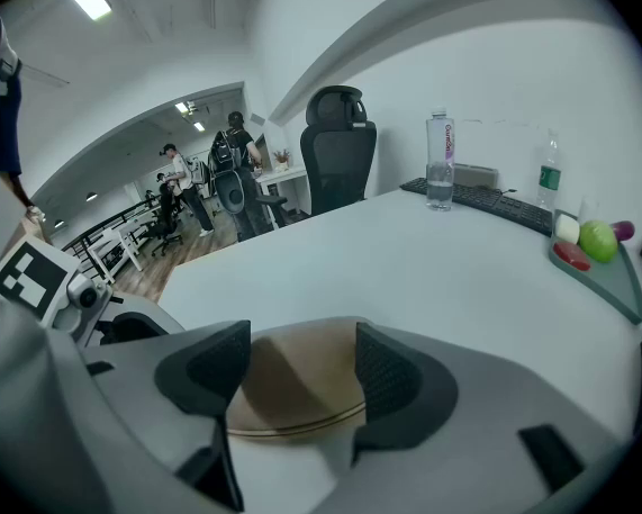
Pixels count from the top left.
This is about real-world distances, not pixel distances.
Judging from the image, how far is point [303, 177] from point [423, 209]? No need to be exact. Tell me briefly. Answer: It's about 1858mm.
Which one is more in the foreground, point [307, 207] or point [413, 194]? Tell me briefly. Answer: Point [413, 194], it seems.
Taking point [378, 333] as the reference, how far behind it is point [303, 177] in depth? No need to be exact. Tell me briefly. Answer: Estimated 1870mm.
